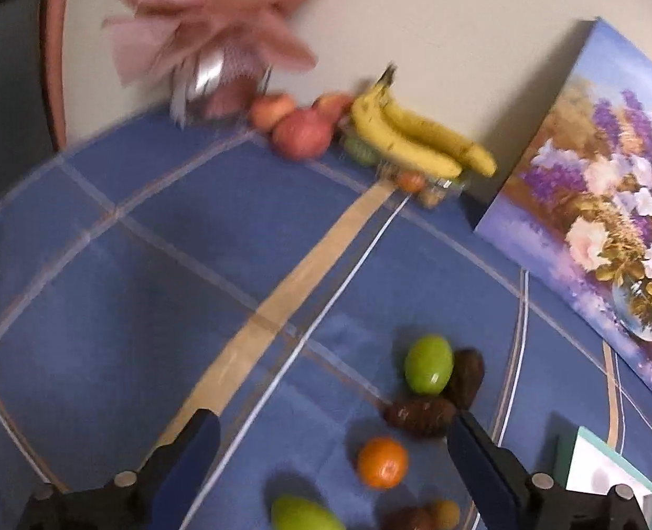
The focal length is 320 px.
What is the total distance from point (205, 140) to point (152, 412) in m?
0.36

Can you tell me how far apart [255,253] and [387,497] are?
0.773ft

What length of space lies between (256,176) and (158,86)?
31.2 centimetres

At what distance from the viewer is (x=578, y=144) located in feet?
0.99

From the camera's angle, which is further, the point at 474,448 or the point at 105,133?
the point at 105,133

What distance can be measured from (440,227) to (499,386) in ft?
0.70

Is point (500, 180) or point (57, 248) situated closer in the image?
point (57, 248)

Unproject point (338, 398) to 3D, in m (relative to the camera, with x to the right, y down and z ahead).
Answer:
(0.009, 0.099, 0.225)

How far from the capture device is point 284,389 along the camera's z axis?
0.22 m

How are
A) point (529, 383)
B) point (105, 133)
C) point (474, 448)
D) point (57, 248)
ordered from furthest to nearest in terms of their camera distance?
point (105, 133)
point (529, 383)
point (57, 248)
point (474, 448)

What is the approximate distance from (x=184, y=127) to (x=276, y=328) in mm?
360

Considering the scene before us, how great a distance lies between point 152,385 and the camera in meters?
0.19

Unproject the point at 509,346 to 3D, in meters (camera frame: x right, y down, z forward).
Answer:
(0.199, 0.081, 0.301)

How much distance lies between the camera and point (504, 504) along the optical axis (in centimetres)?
5.5

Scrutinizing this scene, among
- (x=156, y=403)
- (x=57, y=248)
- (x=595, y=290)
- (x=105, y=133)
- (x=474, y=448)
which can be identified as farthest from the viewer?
(x=105, y=133)

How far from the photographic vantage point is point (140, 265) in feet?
0.84

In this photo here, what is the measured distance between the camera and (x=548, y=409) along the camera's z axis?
262 millimetres

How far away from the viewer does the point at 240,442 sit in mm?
187

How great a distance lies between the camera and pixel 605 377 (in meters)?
0.32

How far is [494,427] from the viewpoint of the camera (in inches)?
9.33

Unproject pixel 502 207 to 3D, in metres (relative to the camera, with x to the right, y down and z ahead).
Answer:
(0.238, -0.088, 0.391)

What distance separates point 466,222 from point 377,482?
37.2 cm

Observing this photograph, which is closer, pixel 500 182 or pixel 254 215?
pixel 254 215
